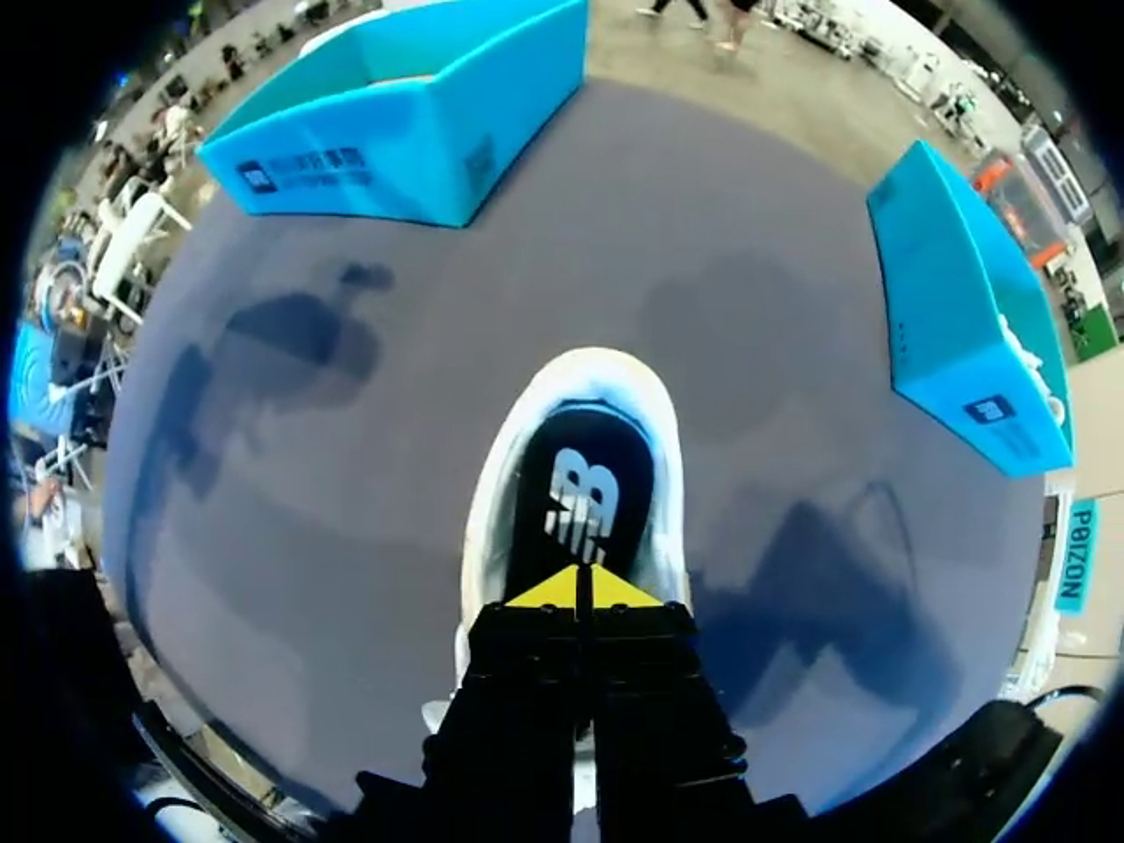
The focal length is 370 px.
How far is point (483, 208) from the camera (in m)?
0.265
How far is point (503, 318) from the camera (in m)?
0.247
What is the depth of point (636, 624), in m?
0.076
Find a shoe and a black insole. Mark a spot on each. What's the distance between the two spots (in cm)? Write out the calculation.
Shoe: pixel (590, 425), depth ≈ 14.3 cm
Black insole: pixel (587, 473), depth ≈ 15.1 cm
Gap across the image ≈ 1.9 cm
Depth gap = 15.1 − 14.3 = 0.8 cm
Distance = √(gap across the image² + depth gap²) = √(1.9² + 0.8²) = 2.1 cm
